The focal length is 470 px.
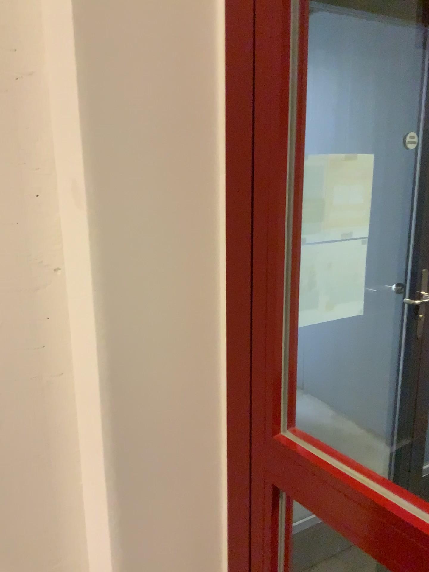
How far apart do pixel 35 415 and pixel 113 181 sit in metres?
0.42

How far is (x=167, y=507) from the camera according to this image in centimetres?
90

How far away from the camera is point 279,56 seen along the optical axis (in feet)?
2.30

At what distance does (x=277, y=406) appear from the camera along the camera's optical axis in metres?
0.83

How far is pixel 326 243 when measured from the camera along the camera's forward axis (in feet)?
5.59

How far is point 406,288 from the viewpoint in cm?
141

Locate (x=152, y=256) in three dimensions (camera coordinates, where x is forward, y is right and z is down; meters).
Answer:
(0.78, -0.10, -0.04)

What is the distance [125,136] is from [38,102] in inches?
5.8

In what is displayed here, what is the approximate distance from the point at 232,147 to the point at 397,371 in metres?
1.47

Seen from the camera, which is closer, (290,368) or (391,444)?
(290,368)

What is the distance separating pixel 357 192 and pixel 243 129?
107 centimetres

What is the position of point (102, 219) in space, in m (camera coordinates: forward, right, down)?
(0.71, -0.17, -0.09)

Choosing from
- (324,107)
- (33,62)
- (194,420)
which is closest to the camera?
(33,62)

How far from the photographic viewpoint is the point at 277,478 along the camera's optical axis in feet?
2.69

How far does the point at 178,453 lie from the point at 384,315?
81cm

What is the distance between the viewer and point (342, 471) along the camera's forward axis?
0.71 metres

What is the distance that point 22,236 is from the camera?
2.44 ft

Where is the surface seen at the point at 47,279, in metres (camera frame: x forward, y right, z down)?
(0.78, -0.27, 0.00)

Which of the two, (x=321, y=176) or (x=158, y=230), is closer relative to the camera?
(x=158, y=230)

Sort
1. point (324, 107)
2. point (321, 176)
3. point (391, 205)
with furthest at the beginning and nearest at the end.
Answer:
point (324, 107)
point (321, 176)
point (391, 205)

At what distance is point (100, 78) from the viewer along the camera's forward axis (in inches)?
26.6

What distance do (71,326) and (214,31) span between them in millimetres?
549
